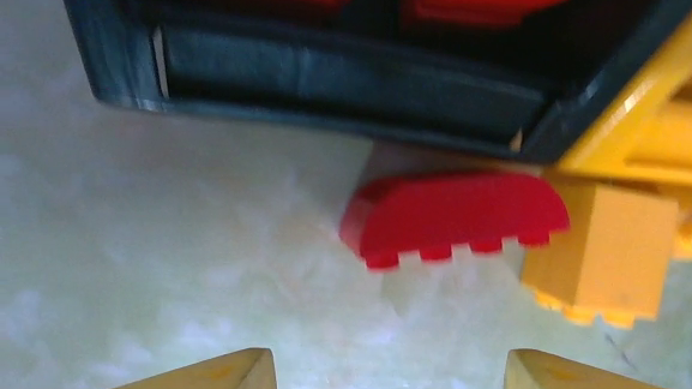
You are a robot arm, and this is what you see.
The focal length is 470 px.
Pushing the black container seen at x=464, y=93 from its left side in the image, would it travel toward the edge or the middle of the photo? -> the edge
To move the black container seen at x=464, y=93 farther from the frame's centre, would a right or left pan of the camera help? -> left
